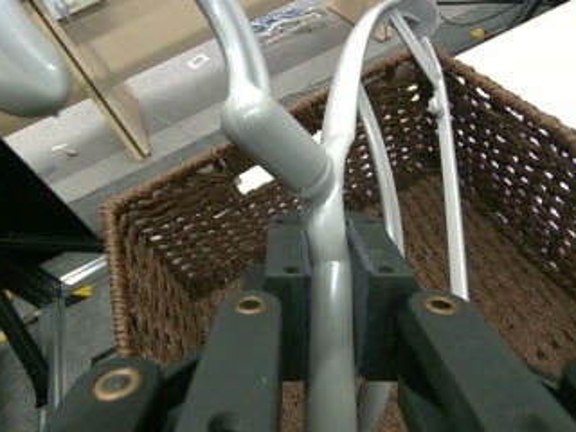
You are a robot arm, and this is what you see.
Input: How far back from the lens is the spot at [103, 306]? A rough figure will do.
Output: 44 inches from the camera.
Input: For this image, determine the depth of the spot at [427, 130]. A rough figure will do.
Output: Approximately 12 inches.
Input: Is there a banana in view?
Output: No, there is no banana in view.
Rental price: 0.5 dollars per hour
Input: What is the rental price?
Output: 0.5 dollars per hour
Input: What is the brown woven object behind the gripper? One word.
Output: Basket
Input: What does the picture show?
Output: A black robot gripper holds a grey plastic object, possibly a hanger, over a brown woven basket in a room with a grey floor.
Input: What distance is the basket at [537, 216] from the camera at? A rough figure will do.
Output: The camera is 10 inches from the basket at [537, 216].
